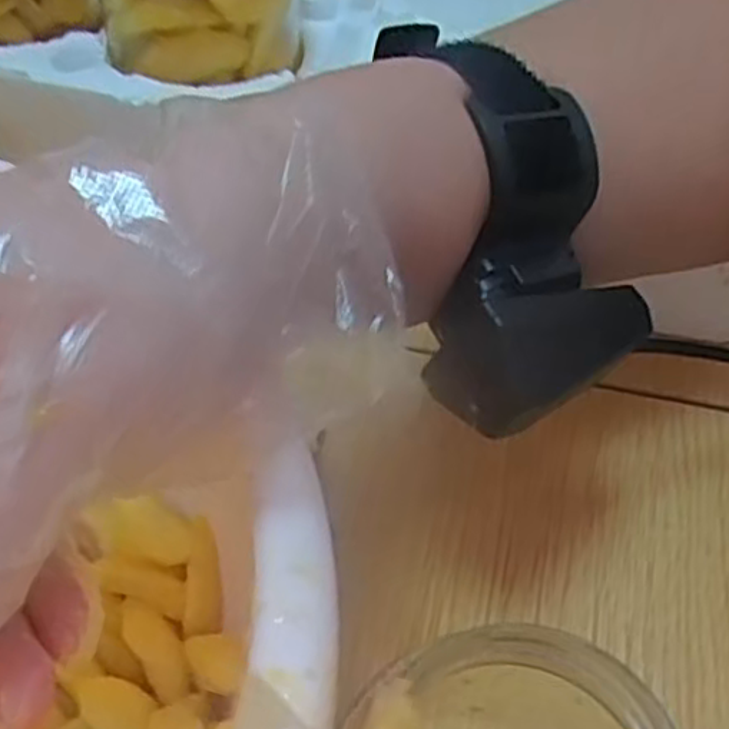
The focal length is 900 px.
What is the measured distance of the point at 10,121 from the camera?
1.287 ft

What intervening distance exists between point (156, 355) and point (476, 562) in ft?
0.660

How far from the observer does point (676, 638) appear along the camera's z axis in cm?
31.4

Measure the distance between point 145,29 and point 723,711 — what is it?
1.113 ft

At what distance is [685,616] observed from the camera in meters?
0.319

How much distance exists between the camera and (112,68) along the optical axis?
1.256 ft

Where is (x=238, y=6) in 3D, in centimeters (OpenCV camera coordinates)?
(-5.0, -14.3, 36.9)

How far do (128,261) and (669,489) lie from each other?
263 millimetres

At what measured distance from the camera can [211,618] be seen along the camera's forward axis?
27.3 centimetres

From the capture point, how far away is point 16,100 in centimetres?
38.5

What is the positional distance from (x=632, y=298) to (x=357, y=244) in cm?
11.6

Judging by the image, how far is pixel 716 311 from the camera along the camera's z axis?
0.386m

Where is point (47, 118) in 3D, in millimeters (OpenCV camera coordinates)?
(-133, -103, 387)

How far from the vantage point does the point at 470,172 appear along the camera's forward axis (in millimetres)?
228

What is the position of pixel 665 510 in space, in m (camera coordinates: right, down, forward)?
(0.119, 0.058, 0.348)

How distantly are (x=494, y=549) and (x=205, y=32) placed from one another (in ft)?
0.771

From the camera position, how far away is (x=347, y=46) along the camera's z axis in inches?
17.39

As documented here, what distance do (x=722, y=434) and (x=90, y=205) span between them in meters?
0.297
